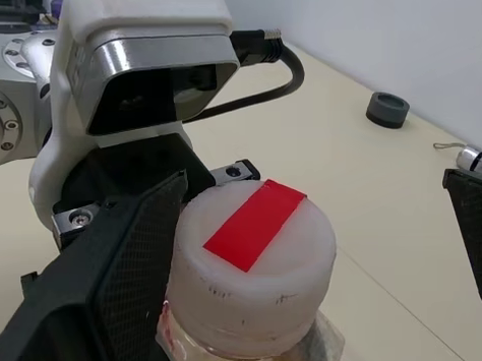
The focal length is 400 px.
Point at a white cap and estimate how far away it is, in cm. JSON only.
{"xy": [254, 312], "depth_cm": 8.9}
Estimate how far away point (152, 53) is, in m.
0.103
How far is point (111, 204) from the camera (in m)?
0.078
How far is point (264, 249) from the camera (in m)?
0.097
